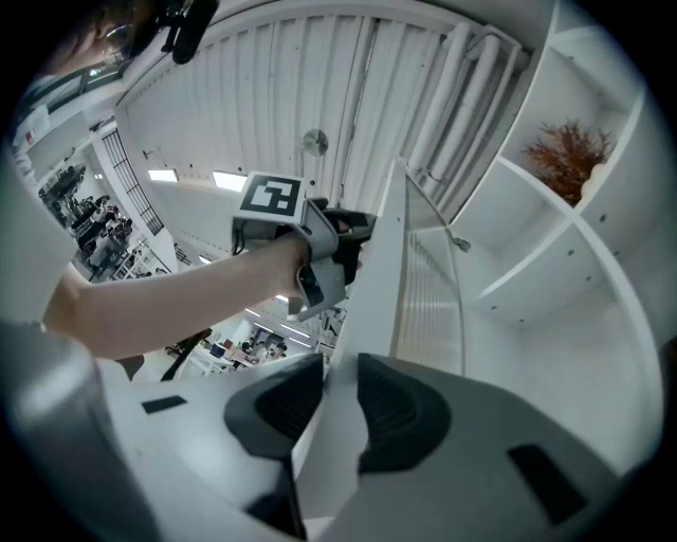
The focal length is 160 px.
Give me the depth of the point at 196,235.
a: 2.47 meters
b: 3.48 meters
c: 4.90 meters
b
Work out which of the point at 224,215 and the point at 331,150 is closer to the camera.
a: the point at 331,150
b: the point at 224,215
a
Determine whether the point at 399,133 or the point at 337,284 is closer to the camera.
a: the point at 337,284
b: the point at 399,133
a
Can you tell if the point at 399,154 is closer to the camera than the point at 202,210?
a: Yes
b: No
a
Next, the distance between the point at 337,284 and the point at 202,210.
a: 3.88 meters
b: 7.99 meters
a
